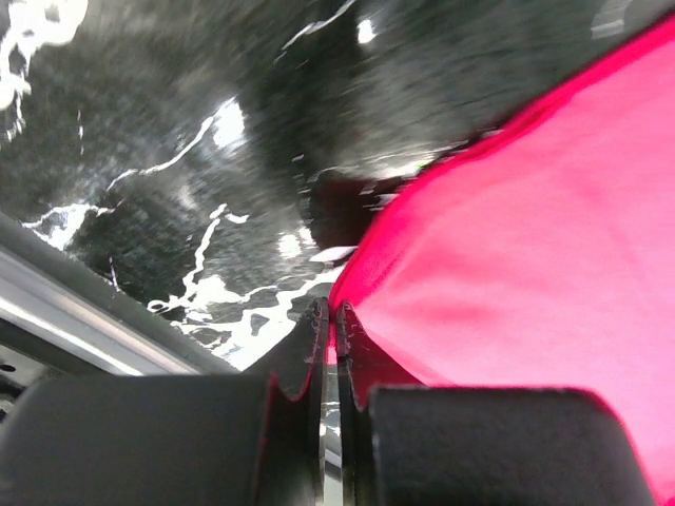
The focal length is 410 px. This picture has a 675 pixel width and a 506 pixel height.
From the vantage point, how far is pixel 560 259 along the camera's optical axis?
0.177m

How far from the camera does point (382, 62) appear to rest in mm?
117

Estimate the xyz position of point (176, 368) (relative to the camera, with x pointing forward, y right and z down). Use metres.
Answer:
(0.216, -0.086, 0.059)

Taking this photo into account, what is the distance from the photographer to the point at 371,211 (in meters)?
0.152

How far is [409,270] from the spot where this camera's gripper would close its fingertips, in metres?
0.041

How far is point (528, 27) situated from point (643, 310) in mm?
164

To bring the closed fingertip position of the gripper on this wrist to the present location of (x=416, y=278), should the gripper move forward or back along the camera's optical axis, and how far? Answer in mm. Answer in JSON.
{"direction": "forward", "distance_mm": 27}

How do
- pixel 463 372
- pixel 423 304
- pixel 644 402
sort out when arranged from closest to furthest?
1. pixel 423 304
2. pixel 463 372
3. pixel 644 402

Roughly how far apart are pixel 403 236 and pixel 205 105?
84 mm

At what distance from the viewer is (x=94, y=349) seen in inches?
7.76

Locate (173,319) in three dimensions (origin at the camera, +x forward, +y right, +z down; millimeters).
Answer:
(184, -74, 28)

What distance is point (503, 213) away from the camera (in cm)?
15.7

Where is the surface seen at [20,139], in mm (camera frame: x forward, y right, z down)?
(123, -96, -35)

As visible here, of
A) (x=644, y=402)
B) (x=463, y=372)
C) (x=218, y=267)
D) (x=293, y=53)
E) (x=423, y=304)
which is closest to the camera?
(x=293, y=53)

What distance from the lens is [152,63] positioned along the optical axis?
4.40 inches

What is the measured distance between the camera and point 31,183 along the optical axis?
0.133m

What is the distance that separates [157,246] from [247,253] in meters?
0.033

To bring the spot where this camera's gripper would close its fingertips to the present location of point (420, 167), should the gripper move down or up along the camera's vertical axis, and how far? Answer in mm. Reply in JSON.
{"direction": "up", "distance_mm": 50}

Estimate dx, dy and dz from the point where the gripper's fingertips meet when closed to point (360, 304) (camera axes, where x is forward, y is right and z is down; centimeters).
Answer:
(3.1, 1.1, 0.1)

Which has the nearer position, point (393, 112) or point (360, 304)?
point (393, 112)

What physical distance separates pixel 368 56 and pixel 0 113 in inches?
4.20

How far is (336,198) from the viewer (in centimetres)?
14.7

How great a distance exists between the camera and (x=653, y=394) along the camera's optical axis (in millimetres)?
267

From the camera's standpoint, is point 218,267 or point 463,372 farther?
point 463,372

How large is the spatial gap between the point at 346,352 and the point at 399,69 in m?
0.082

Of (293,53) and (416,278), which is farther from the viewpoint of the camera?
(416,278)

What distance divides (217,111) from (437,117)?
0.068 meters
